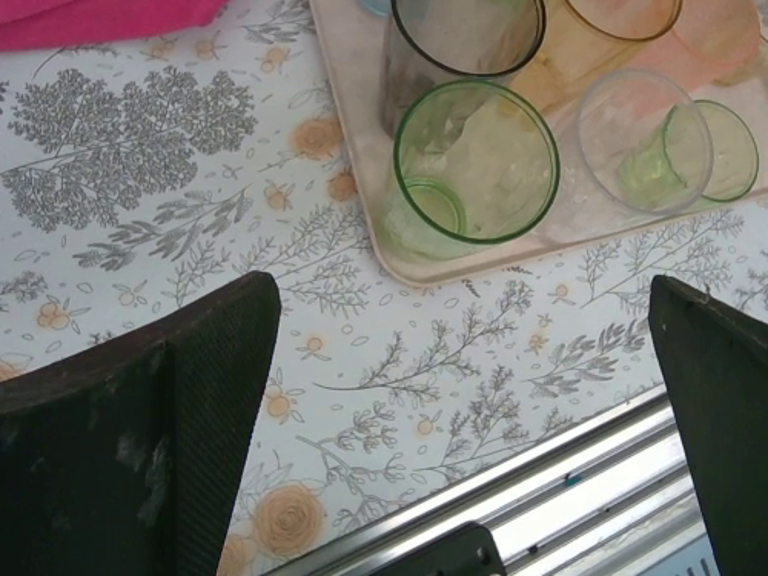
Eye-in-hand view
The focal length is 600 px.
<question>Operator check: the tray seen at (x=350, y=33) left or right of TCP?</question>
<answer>left</answer>
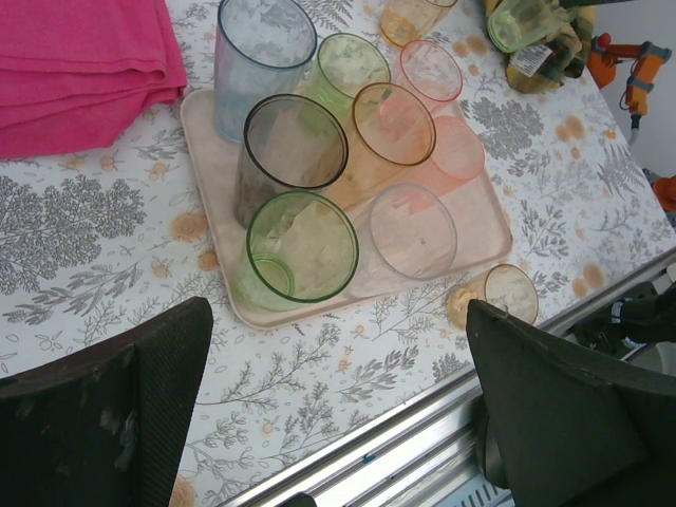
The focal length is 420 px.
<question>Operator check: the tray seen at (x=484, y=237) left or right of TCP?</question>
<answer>right</answer>
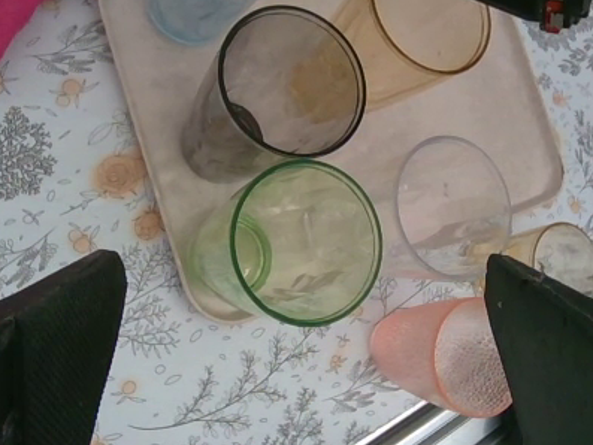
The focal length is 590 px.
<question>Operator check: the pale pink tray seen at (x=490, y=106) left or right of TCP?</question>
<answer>right</answer>
